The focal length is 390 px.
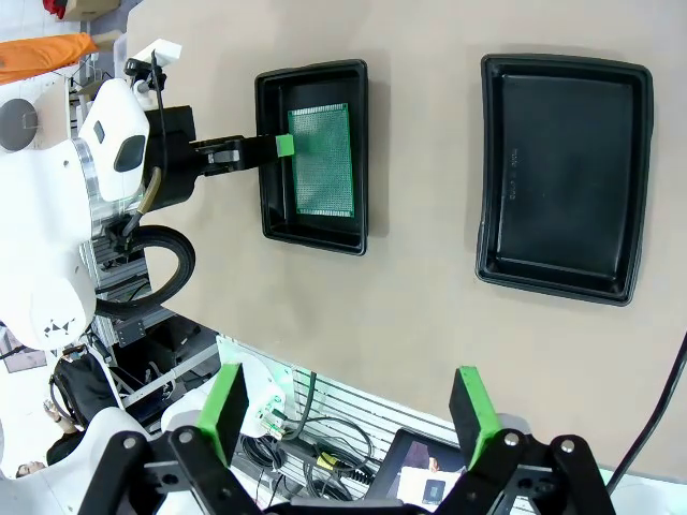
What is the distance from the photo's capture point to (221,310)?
0.601 m

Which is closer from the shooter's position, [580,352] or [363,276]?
[580,352]

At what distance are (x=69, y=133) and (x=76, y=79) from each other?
1705mm

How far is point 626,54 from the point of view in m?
0.211

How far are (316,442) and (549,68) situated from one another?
81.9cm

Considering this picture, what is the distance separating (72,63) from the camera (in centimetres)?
171.2

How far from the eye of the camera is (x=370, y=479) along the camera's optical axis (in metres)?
0.729

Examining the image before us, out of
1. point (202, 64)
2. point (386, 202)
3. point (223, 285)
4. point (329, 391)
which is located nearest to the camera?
point (386, 202)

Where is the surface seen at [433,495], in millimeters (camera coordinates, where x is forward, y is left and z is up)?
(554, -152, -381)

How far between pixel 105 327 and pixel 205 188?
1.379 m

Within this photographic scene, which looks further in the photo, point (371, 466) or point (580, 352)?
point (371, 466)

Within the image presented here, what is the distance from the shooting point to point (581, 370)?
12.40 inches

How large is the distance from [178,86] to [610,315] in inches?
24.48

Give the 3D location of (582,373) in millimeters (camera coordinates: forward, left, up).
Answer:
(315, -235, -104)

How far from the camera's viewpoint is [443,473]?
57.1 centimetres

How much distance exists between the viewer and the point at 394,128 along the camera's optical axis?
1.146ft

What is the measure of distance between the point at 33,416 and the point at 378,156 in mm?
3070

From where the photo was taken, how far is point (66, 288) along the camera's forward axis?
0.784 feet

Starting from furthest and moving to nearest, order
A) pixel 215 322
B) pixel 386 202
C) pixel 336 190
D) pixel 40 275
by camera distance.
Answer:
pixel 215 322 → pixel 336 190 → pixel 386 202 → pixel 40 275

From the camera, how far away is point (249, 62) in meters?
0.416

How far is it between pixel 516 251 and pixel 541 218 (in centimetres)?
3.8

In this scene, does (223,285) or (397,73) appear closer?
(397,73)

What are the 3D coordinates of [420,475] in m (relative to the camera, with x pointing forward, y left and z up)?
(0.582, -0.133, -0.356)
